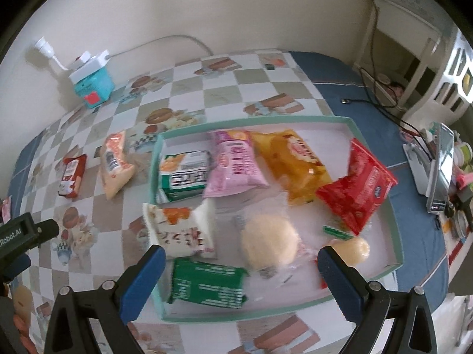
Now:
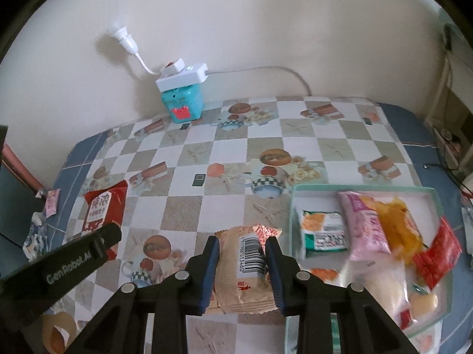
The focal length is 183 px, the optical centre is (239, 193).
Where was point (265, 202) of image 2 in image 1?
[143, 156]
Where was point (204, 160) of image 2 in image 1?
[103, 134]
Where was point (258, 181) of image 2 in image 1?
[140, 140]
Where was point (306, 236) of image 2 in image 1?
[163, 177]
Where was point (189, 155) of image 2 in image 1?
[94, 133]
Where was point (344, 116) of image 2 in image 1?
[242, 66]
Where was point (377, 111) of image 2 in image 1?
[284, 57]
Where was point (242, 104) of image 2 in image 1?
[143, 77]
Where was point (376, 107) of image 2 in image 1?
[284, 54]
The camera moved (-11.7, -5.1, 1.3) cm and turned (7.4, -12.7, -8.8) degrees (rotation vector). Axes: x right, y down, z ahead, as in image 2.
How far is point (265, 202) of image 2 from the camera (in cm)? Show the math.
Match in image 1: (143, 156)
Lens distortion: too large to triangulate
Depth ≈ 26.2 cm
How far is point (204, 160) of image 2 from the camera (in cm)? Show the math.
Match in image 1: (103, 134)
Lens distortion: too large to triangulate
Depth ≈ 32.2 cm
